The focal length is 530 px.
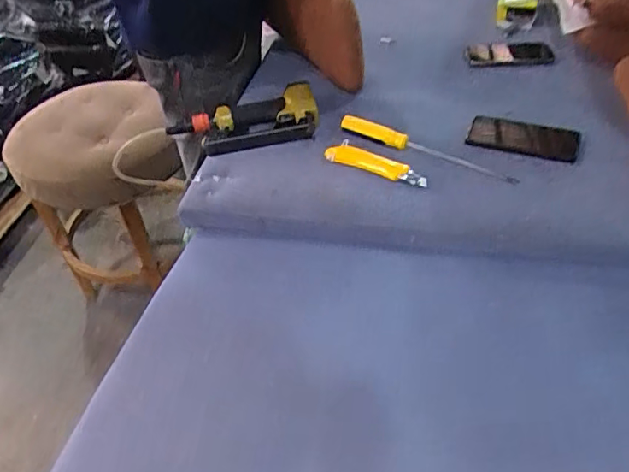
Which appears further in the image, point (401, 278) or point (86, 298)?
point (86, 298)

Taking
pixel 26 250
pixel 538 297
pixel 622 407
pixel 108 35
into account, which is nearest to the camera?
pixel 622 407

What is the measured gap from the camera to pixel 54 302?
1815 mm

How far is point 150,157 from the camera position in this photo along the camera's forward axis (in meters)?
1.29

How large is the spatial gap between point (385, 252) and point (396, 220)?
0.165ft

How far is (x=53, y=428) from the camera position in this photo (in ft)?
5.12

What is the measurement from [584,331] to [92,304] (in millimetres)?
1569

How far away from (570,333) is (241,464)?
1.304 ft

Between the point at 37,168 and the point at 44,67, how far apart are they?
1.12 metres

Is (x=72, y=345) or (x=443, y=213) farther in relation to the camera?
(x=72, y=345)

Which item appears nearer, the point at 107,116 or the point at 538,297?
the point at 538,297

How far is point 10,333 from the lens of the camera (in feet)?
5.84

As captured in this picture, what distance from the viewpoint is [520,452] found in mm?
523

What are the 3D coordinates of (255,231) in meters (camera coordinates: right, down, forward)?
(-0.088, -0.007, 0.789)

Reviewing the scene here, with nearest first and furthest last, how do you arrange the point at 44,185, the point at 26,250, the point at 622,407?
the point at 622,407, the point at 44,185, the point at 26,250

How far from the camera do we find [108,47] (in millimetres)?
2571

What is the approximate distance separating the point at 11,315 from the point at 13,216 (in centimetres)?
37.2

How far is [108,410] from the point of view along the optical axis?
0.62m

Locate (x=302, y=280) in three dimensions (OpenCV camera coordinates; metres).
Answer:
(-0.016, 0.061, 0.721)

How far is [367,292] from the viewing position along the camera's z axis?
67.8 cm

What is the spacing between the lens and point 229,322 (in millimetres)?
697

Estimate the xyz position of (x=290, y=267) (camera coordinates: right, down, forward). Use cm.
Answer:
(-3.4, 4.4, 74.2)

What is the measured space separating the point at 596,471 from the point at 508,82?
0.63m
